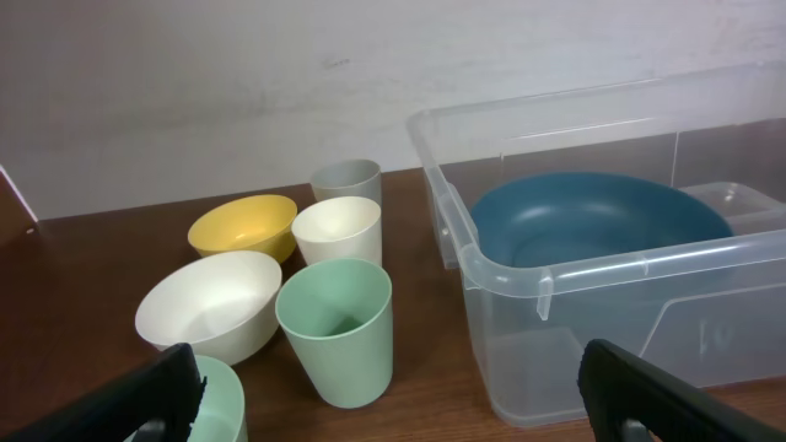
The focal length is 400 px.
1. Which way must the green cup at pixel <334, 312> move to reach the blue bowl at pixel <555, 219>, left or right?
right
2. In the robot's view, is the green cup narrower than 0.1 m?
yes
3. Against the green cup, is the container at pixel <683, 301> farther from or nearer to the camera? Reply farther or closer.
closer
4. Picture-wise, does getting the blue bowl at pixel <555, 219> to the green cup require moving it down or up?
down
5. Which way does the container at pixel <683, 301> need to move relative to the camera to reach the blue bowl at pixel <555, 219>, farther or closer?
farther
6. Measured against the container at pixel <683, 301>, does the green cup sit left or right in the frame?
left
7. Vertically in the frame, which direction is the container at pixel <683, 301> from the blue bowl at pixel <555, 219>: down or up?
down
